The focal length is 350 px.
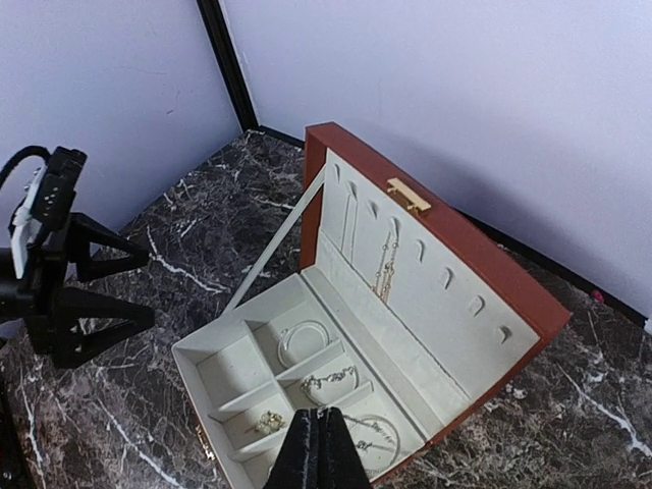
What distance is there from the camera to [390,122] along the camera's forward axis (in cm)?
47.6

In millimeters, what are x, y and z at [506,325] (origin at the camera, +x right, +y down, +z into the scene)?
(108, 45, 174)

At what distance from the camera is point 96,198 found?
1.845 ft

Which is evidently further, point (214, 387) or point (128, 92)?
point (128, 92)

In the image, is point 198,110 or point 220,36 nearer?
point 220,36

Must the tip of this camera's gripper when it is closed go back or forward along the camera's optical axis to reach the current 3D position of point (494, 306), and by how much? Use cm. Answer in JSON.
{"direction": "forward", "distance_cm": 8.7}

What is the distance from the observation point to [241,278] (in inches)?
18.44

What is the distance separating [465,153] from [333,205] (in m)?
0.22

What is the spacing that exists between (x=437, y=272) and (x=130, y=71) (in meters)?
0.59

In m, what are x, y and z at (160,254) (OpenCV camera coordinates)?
(-0.251, 0.014, 0.525)

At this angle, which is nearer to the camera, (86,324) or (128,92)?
(86,324)

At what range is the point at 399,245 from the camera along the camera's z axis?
0.804 ft

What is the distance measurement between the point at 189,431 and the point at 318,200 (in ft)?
0.97

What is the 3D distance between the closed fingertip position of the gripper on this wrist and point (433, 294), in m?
0.16

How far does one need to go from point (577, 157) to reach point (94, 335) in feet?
1.58

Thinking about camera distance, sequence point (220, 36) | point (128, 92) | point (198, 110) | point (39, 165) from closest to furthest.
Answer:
point (39, 165), point (128, 92), point (220, 36), point (198, 110)

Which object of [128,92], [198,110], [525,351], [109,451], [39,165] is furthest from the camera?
[198,110]

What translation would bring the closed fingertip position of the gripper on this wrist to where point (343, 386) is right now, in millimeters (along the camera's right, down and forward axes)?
(29, 98, 257)

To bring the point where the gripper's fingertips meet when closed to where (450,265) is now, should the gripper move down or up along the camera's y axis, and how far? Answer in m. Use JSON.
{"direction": "up", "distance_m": 0.040}

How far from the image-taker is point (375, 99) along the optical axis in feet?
1.53

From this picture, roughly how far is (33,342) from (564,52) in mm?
507

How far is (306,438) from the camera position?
7.5 cm

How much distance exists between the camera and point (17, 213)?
6.79 inches

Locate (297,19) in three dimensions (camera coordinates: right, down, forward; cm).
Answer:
(-2.8, -33.9, 45.1)

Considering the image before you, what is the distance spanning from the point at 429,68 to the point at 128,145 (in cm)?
52.6

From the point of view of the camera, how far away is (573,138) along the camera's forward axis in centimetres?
28.8

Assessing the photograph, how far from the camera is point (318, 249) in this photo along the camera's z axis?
0.37 m
